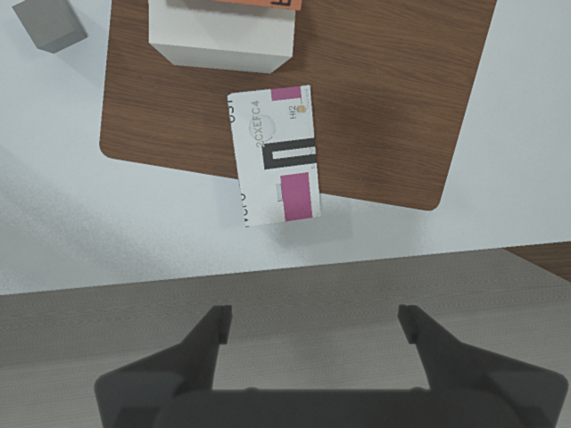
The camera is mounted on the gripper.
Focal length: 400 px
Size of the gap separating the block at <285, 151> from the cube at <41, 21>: 5.5 inches
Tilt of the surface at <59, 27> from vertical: 90°
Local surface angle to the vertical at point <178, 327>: 0°
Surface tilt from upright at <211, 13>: 90°
